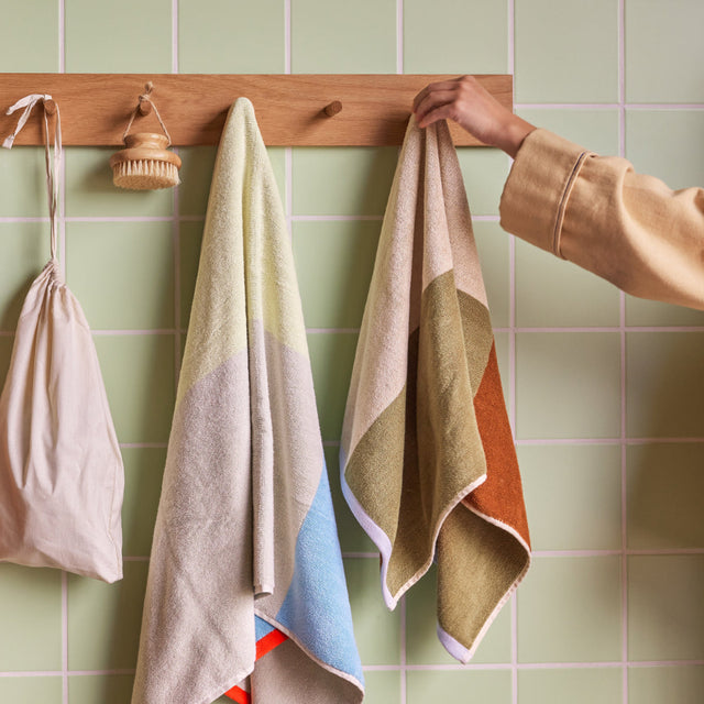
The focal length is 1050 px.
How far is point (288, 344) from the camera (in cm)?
123.1
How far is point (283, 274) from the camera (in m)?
1.24
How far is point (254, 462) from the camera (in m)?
1.21
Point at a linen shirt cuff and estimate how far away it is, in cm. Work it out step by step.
Pixel: (540, 188)
Opposite edges: (528, 241), (554, 134)
Size in pixels = sqrt((554 - 528)**2 + (241 - 134)**2) = 110 px
Physical size ~ 12.5 cm
Depth = focal length * physical size / size in pixels = 1050 * 12.5 / 110 = 119.3 cm
